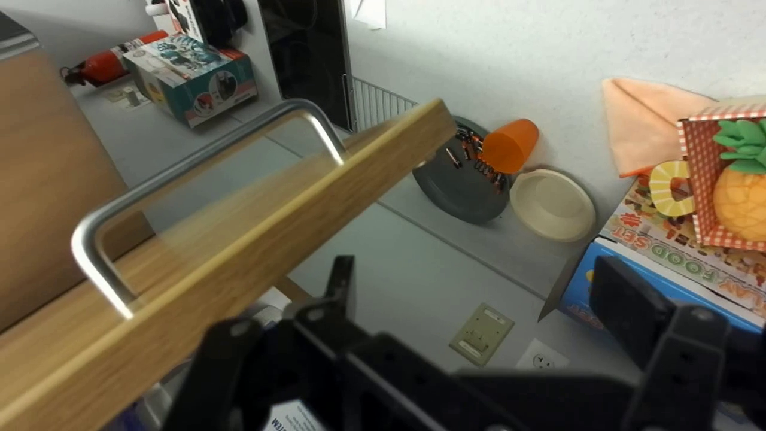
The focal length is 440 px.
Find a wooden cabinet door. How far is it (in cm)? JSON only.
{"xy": [258, 258], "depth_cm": 15.1}
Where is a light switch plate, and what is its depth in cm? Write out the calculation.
Position in the image: (482, 334)
Opposite edges: (465, 322), (499, 346)
Size in the image = √((499 − 465)² + (346 − 322)²) = 42 px
True size ≈ 7.3 cm
Distance = focal length × true size / size in the image = 440 × 7.3 / 42 = 76.5 cm
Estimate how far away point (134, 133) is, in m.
1.291
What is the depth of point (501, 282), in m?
0.899
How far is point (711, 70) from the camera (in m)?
0.546
